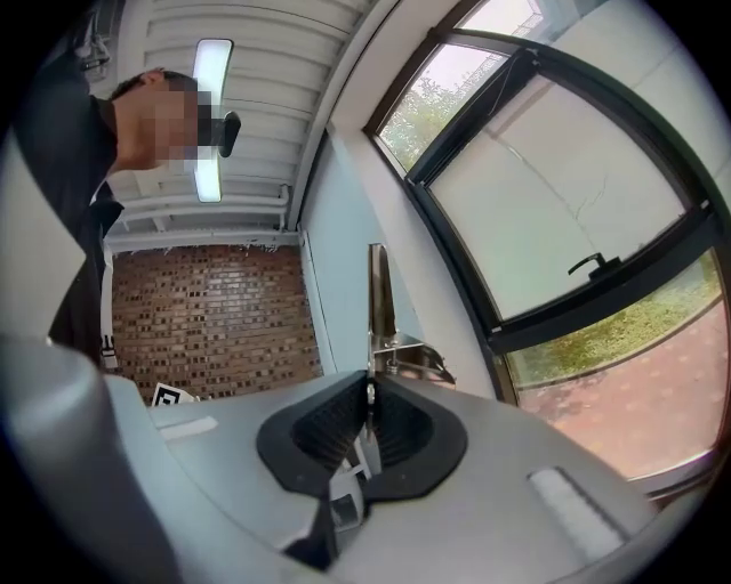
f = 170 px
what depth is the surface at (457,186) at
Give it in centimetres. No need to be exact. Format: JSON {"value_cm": 66}
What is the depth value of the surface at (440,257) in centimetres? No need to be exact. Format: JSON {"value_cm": 71}
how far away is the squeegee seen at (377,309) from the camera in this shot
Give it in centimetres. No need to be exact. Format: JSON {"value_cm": 13}
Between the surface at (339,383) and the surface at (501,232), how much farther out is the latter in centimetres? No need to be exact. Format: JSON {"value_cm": 45}
